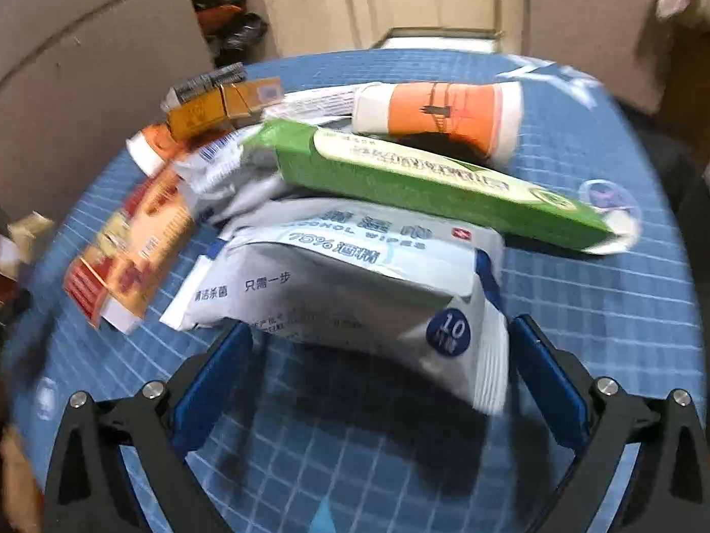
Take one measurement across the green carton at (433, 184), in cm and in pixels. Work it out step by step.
Real size ≈ 2.4 cm
Opposite edges: (427, 213), (441, 155)
Size in the image = √((441 − 427)² + (213 − 155)²) = 60 px
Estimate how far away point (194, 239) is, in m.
0.172
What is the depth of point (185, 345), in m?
0.126
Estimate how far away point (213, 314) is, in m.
0.099
